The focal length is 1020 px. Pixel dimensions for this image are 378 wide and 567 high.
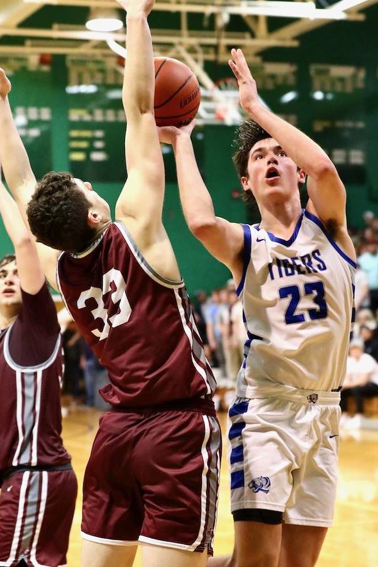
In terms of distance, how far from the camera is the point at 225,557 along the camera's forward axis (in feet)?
12.4

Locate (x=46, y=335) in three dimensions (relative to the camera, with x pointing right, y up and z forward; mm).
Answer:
(-543, -198, 3892)

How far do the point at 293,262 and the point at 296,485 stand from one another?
0.81m

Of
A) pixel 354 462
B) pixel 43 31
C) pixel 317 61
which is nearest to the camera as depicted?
pixel 354 462

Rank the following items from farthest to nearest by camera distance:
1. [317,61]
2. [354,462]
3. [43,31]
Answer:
[317,61] → [43,31] → [354,462]

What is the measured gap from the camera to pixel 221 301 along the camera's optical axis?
753 inches

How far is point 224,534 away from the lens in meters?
7.51

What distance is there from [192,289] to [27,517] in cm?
1801

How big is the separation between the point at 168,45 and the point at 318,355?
17717 millimetres

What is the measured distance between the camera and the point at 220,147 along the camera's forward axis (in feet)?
71.9

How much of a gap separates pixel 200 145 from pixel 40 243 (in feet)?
61.9

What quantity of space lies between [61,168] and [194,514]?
18593 millimetres

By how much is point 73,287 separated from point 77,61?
60.4 feet

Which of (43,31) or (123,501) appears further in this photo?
(43,31)

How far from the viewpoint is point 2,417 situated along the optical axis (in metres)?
3.85

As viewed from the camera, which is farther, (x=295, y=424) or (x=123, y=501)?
(x=295, y=424)

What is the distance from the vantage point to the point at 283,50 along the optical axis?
22.1 metres

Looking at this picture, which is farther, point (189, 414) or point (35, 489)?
point (35, 489)

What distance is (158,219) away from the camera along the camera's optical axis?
121 inches

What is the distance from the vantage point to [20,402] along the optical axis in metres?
3.84

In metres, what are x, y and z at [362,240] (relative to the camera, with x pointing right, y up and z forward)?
(3.51, 0.87, 20.44)

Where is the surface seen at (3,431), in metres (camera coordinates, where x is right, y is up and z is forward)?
(-0.70, -0.56, 3.85)

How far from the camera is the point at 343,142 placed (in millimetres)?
22493
